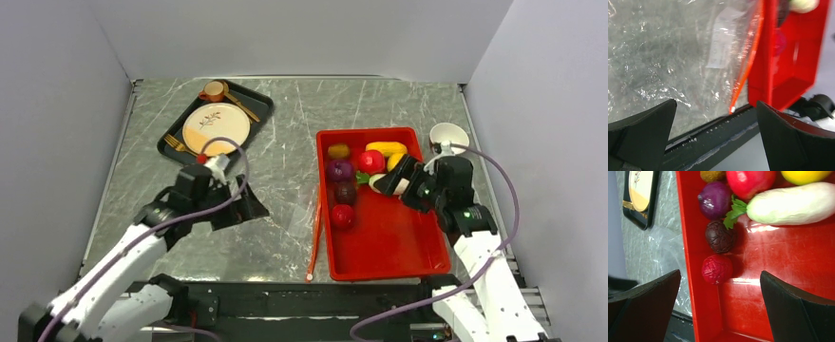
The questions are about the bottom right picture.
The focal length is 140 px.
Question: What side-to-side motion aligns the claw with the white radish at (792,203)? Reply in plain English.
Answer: The lateral move that lines the hand up with the white radish at (792,203) is 9.7 cm to the right.

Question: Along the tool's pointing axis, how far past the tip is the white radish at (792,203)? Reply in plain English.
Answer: Only counting the approach direction, the white radish at (792,203) is forward of the fingertip plane by 9.4 cm.

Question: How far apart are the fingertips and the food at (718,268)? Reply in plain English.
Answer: The Euclidean distance from the gripper fingertips to the food at (718,268) is 11.7 cm.

